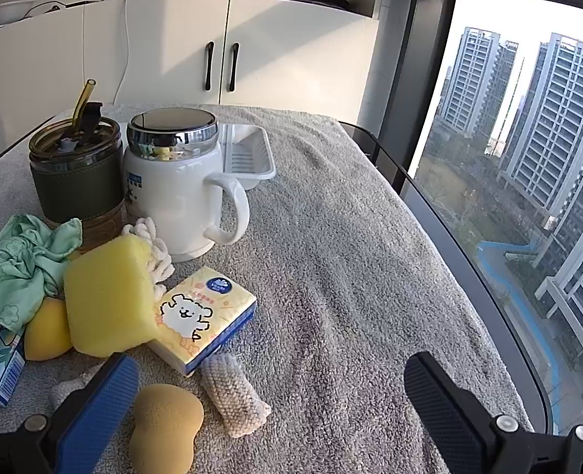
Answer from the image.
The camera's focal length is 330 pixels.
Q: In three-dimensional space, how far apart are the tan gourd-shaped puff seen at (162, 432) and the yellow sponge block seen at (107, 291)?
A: 8.8 cm
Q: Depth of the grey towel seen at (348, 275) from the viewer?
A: 30.1 cm
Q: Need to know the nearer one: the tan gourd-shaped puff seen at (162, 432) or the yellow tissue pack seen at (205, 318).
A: the tan gourd-shaped puff
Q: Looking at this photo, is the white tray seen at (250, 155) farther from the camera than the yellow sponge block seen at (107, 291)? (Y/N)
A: Y
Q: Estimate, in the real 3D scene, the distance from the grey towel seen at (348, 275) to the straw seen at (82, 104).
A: 28.3 cm
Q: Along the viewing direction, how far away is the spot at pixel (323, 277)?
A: 29.1 cm
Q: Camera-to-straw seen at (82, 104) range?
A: 21.0 cm
